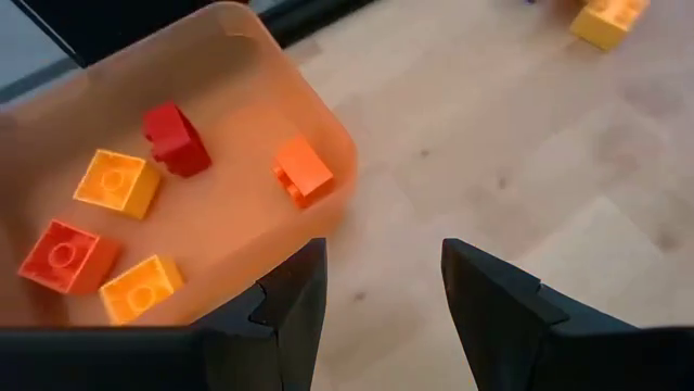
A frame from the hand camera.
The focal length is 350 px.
Prompt: how far to the red square block seen at x=68, y=262 from the fingertips
(Unit: cm)
Response: 17.5 cm.

